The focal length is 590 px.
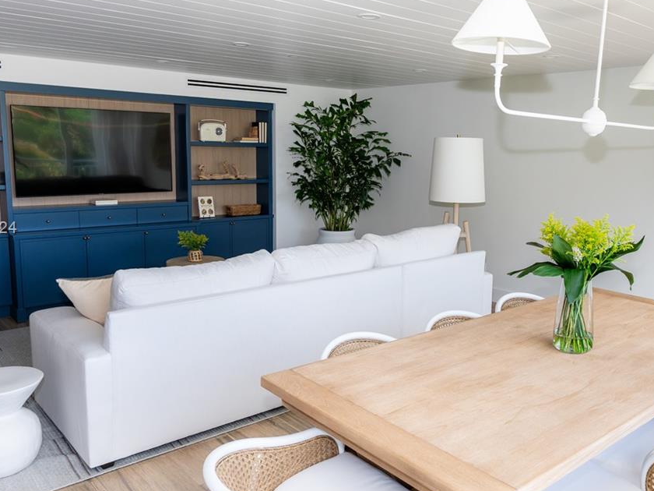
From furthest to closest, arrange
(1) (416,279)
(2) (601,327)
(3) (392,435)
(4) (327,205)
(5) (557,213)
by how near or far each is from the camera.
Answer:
(4) (327,205)
(5) (557,213)
(1) (416,279)
(2) (601,327)
(3) (392,435)

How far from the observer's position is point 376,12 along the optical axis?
120 inches

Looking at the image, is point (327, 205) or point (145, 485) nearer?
point (145, 485)

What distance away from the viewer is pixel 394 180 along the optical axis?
22.7ft

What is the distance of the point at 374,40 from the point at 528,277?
2.86 meters

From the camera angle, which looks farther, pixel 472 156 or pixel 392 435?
pixel 472 156

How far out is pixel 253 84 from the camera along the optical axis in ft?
21.9

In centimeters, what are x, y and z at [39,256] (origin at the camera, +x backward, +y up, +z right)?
(-546, -9, -248)

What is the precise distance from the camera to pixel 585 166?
489 cm

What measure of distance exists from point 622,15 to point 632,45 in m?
0.92

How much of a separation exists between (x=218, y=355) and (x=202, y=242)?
6.80 ft

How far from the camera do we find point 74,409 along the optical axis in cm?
294

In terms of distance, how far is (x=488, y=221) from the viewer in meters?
5.85

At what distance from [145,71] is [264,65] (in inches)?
53.2

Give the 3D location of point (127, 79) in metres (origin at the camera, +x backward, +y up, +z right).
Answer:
(-5.92, 1.62, -1.91)

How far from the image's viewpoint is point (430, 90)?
6321 millimetres

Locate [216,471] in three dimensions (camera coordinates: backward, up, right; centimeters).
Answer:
(-151, -56, -27)

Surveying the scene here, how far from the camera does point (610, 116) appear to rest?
4719 millimetres

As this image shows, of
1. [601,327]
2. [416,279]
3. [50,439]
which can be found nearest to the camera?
[601,327]

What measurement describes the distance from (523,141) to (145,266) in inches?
156

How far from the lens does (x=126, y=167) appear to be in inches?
242

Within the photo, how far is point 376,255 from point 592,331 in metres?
1.70

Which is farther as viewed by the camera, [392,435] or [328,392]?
[328,392]
